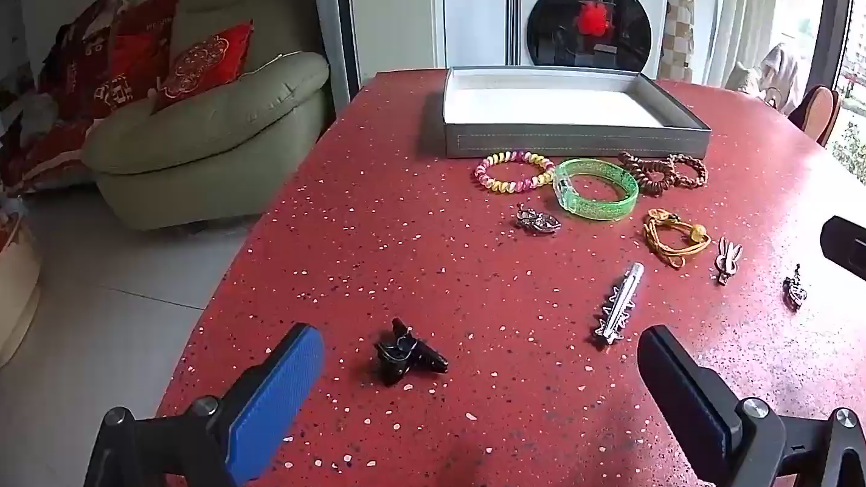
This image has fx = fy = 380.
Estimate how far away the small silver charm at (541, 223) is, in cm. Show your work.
Actual size ≈ 3.3 cm
Endpoints: (516, 213), (557, 230)
Apparent size = √((557 − 516)² + (230 − 213)²) = 44 px
Depth = focal length × actual size / apparent size = 380 × 3.3 / 44 = 28.5 cm
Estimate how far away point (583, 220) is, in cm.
28.5
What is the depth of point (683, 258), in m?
0.239
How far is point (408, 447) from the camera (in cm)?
15.3
